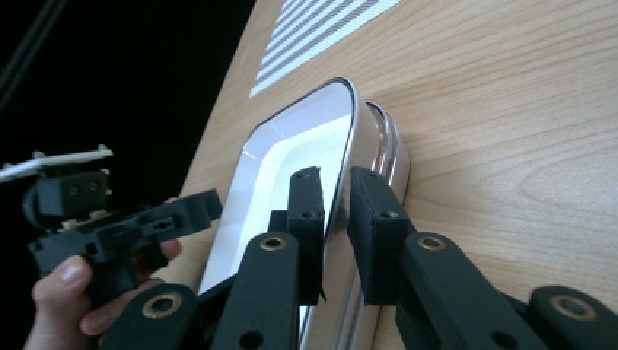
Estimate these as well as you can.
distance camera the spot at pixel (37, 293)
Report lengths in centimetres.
19.3 cm
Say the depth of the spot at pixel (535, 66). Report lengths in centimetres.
11.5 cm
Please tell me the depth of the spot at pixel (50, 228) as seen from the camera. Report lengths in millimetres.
231 mm
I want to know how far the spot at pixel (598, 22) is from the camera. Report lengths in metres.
0.104 m
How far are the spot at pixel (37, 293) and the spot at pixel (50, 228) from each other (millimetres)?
56 mm
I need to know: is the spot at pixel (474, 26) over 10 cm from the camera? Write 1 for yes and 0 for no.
1
